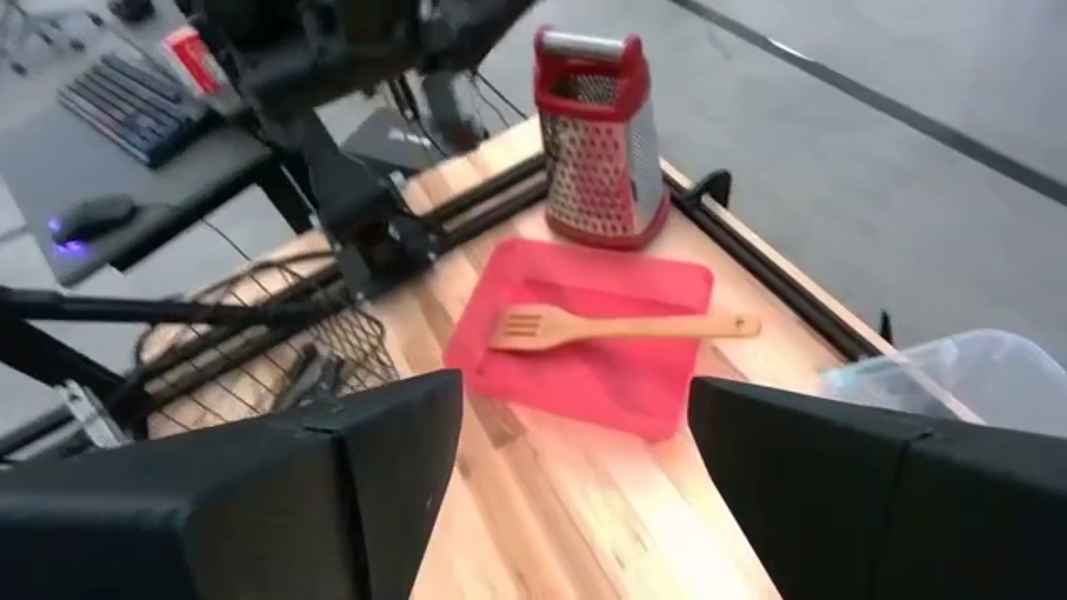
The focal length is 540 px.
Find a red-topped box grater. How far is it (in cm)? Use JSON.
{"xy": [594, 142], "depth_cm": 58.4}
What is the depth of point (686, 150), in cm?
206.6
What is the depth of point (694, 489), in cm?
51.3
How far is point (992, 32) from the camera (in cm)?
212.0
